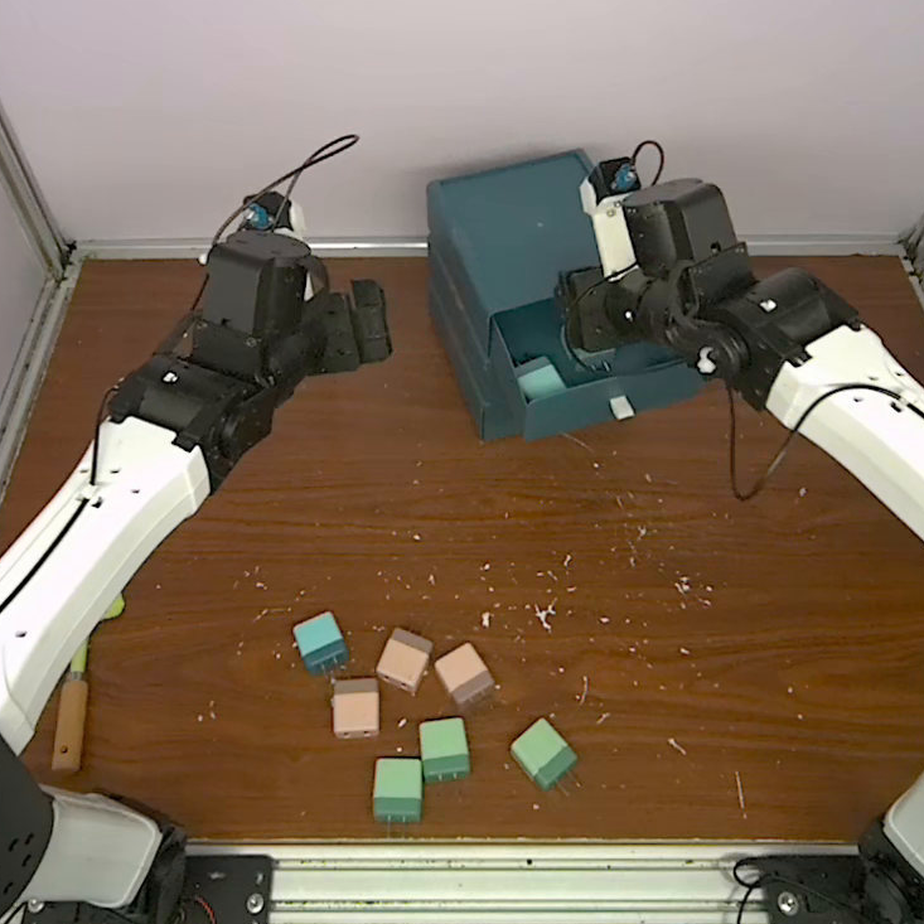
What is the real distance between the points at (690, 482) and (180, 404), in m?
0.646
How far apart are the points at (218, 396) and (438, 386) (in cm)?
56.5
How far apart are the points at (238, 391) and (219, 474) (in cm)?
5.4
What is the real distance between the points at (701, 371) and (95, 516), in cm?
36.6
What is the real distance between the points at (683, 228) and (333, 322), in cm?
27.7
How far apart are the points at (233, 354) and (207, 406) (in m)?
0.054
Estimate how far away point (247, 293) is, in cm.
58.4
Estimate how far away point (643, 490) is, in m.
1.001
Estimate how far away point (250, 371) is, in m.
0.596
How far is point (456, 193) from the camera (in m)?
0.979
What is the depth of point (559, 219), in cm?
95.4
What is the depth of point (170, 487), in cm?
51.7
